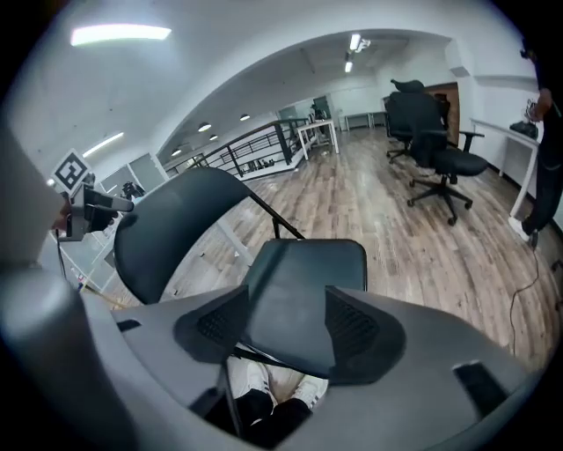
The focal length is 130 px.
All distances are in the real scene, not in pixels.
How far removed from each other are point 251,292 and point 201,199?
0.322 metres

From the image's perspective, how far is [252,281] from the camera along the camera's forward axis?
0.424 meters

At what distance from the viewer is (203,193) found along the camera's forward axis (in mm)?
347

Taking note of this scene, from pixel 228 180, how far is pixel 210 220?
0.481ft

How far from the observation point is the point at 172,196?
0.947 feet

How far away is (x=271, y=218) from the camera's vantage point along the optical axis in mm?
1457

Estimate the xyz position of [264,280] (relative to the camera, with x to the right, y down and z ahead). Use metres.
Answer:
(-0.058, 0.188, 0.413)

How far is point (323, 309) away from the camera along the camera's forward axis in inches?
11.32

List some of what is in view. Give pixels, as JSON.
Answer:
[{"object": "seat", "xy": [299, 290]}]

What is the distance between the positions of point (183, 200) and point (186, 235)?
9.4 centimetres

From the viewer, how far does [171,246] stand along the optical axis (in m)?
0.274

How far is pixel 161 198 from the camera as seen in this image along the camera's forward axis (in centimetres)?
27.0

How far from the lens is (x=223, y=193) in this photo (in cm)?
39.1

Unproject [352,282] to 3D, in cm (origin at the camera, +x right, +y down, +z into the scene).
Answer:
(18.4, 15.6, 30.9)
